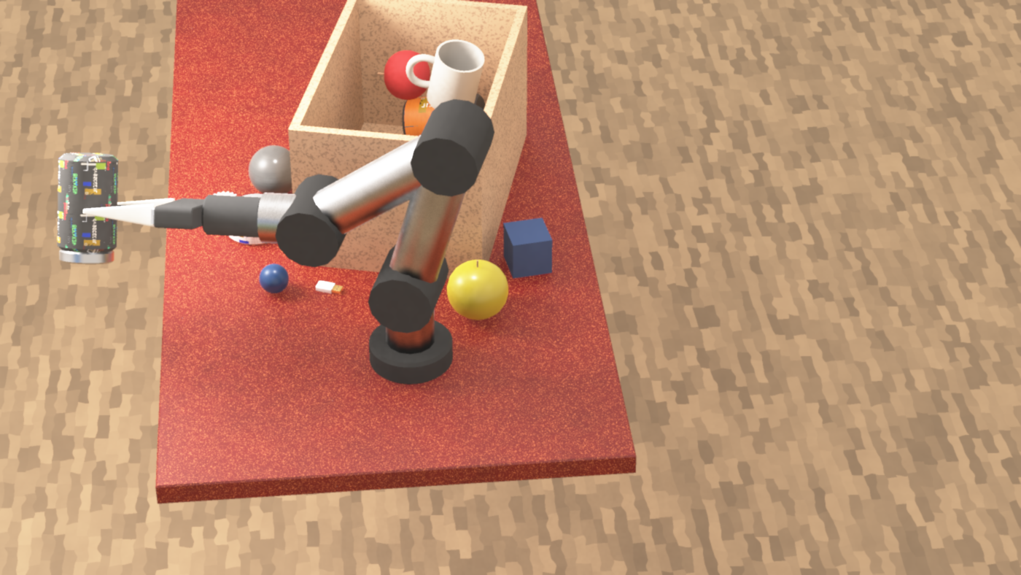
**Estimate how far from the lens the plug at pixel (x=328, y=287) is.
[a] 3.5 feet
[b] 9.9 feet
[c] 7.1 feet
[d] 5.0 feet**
[b]

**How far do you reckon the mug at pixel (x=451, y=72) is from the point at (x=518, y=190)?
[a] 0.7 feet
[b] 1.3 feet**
[a]

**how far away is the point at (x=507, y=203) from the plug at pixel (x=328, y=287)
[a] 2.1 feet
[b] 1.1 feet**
[b]

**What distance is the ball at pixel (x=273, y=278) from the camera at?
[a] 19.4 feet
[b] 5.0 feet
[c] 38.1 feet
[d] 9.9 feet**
[d]

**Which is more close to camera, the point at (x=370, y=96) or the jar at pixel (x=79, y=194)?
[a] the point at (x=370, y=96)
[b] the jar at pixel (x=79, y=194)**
[b]

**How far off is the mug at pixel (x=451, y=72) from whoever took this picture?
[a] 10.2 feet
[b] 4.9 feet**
[a]

